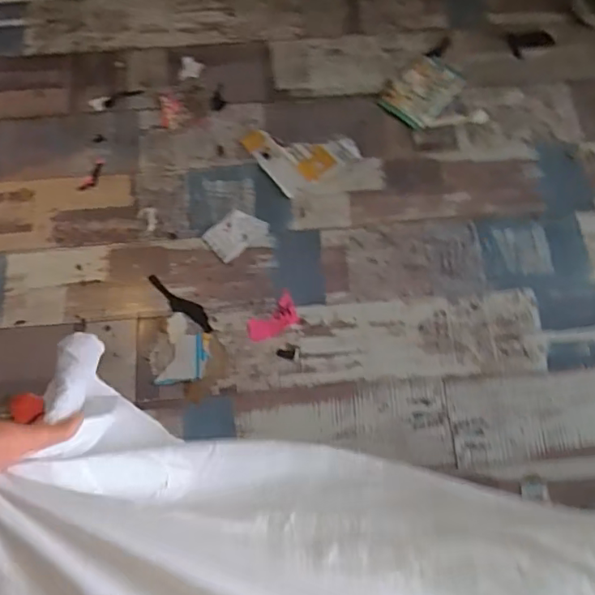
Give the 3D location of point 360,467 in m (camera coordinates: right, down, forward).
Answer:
(0.085, 0.230, 0.727)

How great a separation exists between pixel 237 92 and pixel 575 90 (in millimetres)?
741

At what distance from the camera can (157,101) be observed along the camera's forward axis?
1.207 meters

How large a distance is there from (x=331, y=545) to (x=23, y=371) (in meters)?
0.765

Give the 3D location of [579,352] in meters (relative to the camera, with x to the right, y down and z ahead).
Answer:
(0.521, 0.101, 0.993)

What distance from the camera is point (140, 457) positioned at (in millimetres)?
550

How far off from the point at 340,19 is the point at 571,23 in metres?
0.517

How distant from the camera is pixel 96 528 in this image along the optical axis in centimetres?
43.7

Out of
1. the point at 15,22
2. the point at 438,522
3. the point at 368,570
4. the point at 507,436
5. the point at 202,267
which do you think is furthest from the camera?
the point at 15,22

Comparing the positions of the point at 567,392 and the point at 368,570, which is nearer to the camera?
the point at 368,570

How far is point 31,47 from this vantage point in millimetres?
1260

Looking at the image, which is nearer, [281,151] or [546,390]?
[546,390]

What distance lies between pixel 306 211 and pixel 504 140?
1.512 feet

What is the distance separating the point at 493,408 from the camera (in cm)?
98.2

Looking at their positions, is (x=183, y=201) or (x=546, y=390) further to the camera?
(x=183, y=201)

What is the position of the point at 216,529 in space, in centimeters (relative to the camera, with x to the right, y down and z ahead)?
(-7.3, 21.1, 48.8)

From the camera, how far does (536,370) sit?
0.993 meters

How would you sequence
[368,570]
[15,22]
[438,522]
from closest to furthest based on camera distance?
[368,570], [438,522], [15,22]

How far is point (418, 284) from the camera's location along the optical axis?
1065 mm

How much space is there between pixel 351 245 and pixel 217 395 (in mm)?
398

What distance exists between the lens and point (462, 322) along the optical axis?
1042 mm

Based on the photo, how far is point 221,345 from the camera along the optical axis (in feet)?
3.407
